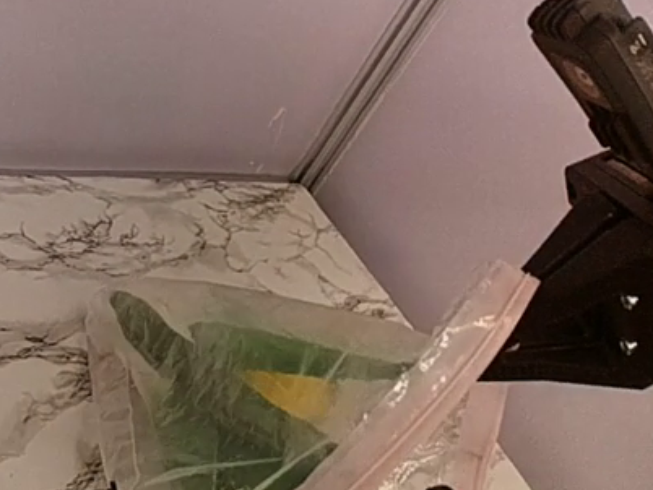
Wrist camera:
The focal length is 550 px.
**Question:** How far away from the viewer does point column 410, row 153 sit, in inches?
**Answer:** Approximately 27.6 in.

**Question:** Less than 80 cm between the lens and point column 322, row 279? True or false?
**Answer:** True.

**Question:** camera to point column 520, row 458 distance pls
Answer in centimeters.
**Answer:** Approximately 60.8 cm.

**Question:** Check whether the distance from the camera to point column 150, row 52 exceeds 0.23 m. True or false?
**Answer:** True.

